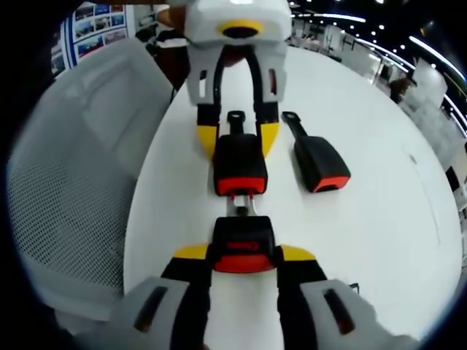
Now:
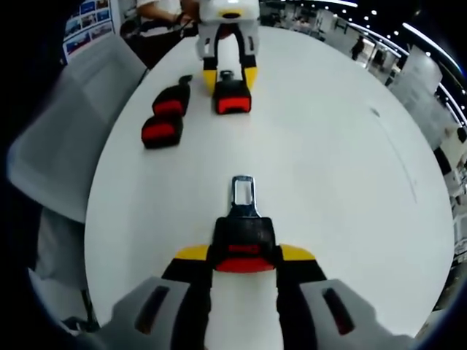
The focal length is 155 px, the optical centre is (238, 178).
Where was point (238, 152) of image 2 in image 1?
[335, 249]
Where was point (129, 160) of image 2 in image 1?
hidden
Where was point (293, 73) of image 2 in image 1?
[349, 117]
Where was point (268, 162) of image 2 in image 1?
[358, 256]
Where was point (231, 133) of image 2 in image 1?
[325, 222]
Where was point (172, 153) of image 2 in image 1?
hidden
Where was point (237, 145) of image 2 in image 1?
[333, 240]
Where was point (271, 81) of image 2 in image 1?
[337, 131]
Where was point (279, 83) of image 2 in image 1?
[345, 135]
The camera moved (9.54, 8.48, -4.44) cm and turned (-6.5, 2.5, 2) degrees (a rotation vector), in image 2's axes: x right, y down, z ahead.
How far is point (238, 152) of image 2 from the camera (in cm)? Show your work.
Same point in image 1: (335, 249)
Lens distortion: too large to triangulate
Depth ≈ 17.8 cm
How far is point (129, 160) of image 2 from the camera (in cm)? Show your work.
Same point in image 1: hidden, so can't triangulate
Depth ≈ 17.0 cm
